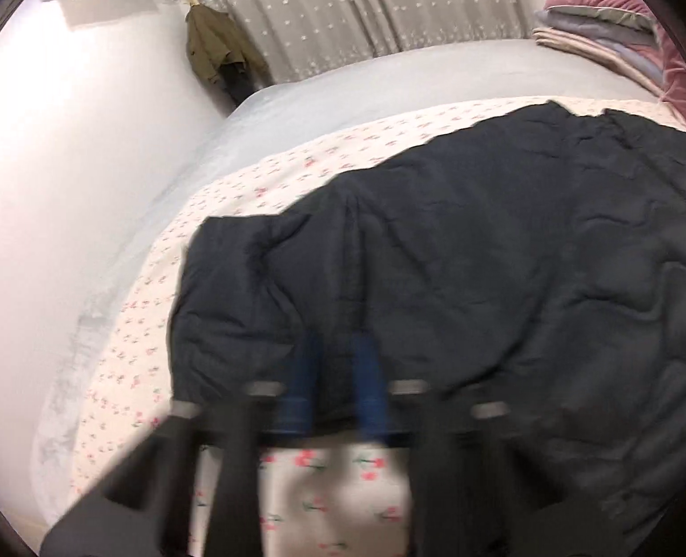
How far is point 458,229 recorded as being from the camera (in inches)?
5.72

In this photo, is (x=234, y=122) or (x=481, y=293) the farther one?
(x=234, y=122)

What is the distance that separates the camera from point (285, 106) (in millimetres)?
708

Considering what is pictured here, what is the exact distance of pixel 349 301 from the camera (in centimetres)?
14.5

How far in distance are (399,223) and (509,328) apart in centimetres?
9.1

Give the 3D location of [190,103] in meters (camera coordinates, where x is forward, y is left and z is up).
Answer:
(1.276, 0.956, 1.108)

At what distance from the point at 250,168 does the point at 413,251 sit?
0.383 metres

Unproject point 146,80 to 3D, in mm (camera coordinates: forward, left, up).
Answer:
(933, 1102, 1122)

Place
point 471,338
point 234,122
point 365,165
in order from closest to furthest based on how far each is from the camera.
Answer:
1. point 471,338
2. point 365,165
3. point 234,122

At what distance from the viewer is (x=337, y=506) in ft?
0.347

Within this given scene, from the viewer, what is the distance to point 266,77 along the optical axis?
59.47 inches

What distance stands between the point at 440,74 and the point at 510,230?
0.617 metres

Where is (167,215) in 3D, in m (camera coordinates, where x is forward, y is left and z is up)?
(0.464, 0.354, 0.126)

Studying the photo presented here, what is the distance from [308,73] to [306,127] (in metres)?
1.671

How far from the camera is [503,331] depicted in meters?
0.104

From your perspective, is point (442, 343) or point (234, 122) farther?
point (234, 122)

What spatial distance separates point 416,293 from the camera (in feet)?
0.452

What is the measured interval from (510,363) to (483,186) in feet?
0.368

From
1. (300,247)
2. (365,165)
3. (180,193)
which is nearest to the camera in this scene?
(300,247)

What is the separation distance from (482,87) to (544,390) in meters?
0.534

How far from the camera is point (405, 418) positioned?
0.239 feet

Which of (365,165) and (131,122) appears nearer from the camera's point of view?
(365,165)

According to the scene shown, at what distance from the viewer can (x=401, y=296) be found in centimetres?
14.0
